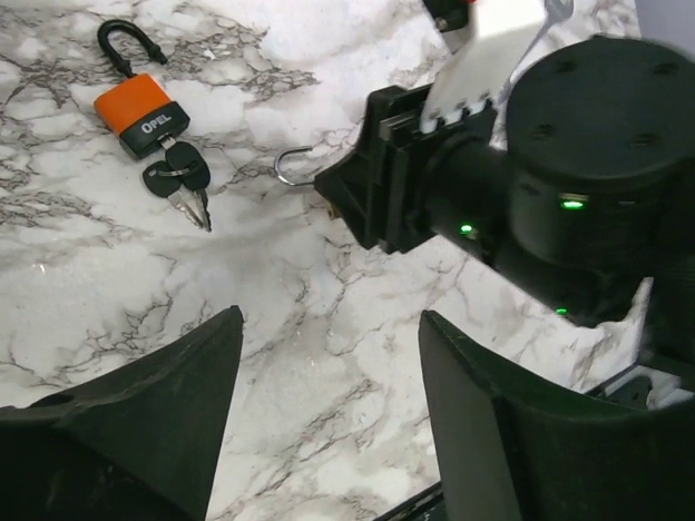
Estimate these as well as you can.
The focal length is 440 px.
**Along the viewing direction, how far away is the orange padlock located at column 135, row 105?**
283mm

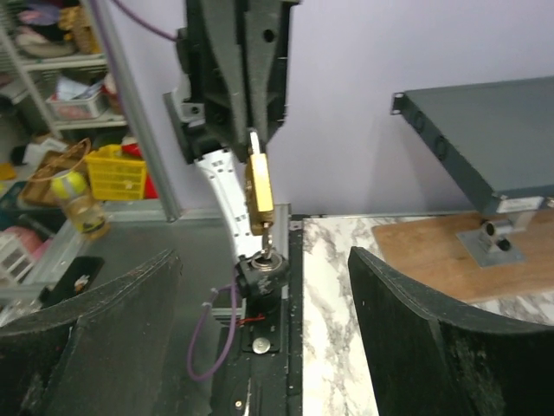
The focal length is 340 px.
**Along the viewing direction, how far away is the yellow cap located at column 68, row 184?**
725mm

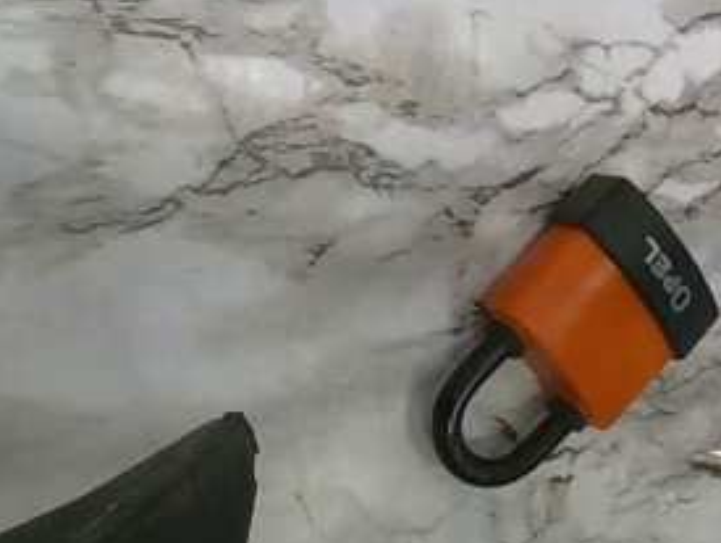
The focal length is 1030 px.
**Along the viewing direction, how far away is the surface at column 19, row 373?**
192mm

